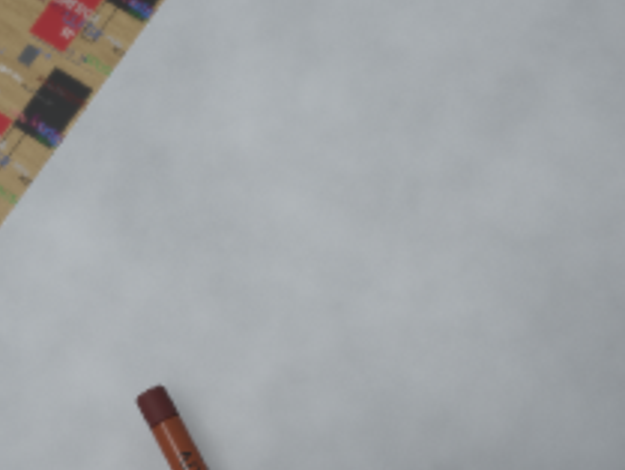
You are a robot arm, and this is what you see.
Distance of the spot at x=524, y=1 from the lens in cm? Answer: 39.1 cm
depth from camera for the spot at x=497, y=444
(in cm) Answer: 33.7 cm
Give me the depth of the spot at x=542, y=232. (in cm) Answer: 36.1 cm
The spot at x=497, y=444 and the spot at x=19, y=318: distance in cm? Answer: 20.4 cm
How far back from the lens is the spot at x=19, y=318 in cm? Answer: 35.7 cm
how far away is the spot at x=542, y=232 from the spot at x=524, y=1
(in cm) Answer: 10.5 cm
